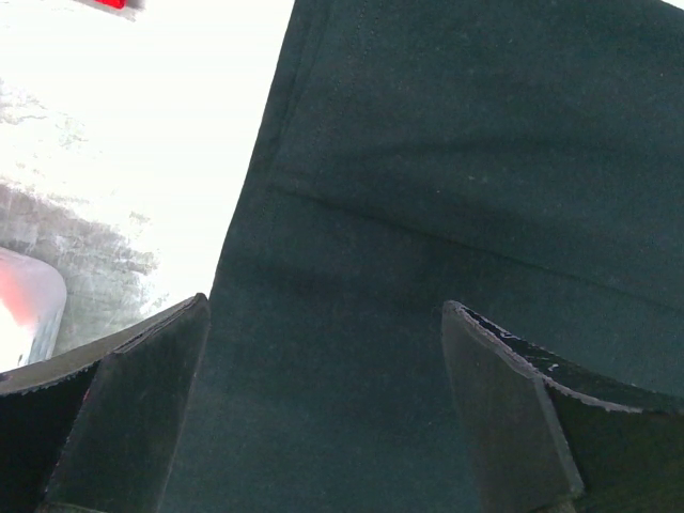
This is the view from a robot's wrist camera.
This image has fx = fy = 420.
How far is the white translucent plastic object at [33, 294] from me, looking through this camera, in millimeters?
182 millimetres
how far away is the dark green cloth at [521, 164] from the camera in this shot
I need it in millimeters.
219 millimetres
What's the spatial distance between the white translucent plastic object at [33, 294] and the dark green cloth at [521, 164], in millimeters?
242 millimetres
